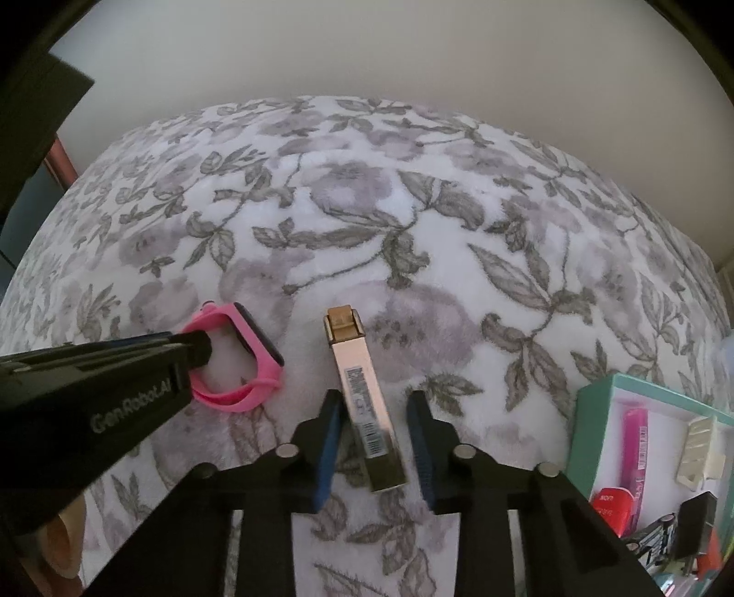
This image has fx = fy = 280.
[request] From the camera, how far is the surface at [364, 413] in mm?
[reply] roughly 110 mm
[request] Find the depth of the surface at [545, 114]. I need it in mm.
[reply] roughly 230 mm
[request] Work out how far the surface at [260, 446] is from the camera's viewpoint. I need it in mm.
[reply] roughly 117 mm
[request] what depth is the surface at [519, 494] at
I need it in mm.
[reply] roughly 60 mm
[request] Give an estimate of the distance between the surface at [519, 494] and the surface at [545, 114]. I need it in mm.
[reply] roughly 396 mm
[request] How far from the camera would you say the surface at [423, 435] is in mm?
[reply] roughly 91 mm
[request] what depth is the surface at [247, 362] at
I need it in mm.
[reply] roughly 135 mm
